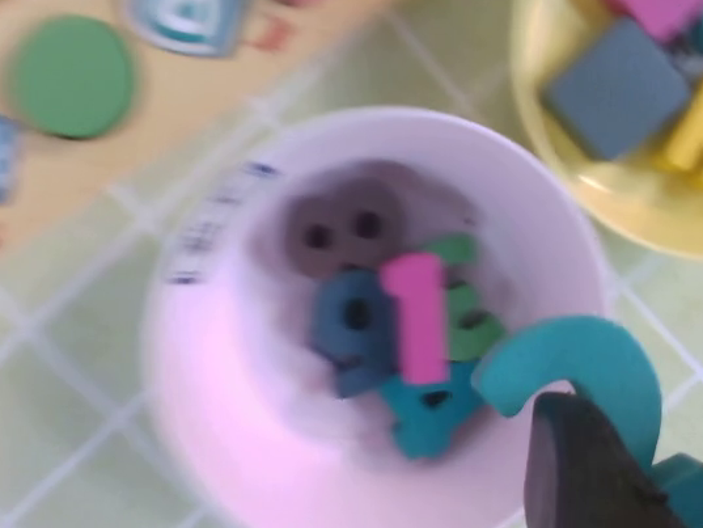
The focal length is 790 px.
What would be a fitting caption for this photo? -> A gripper holds a teal piece shaped like a number over a pale bowl of colourful number pieces.
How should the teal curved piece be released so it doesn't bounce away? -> Lower it gently, then let go.
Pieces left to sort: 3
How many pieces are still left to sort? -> 3 pieces
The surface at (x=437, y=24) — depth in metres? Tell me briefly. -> Somewhere near 0.245 metres.
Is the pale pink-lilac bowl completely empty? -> No, there are several colourful pieces inside it.
